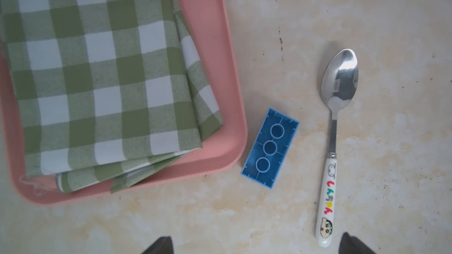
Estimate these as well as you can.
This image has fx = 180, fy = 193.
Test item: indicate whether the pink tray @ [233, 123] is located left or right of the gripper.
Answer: Pretty sure it's left.
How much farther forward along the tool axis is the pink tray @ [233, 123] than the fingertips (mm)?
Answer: 109 mm ahead.
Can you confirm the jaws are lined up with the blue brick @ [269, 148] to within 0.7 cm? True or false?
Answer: False.
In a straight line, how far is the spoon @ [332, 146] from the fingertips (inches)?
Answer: Approximately 5.1 in.
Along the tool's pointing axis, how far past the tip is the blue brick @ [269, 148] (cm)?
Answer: Roughly 8.4 cm ahead of the tips.
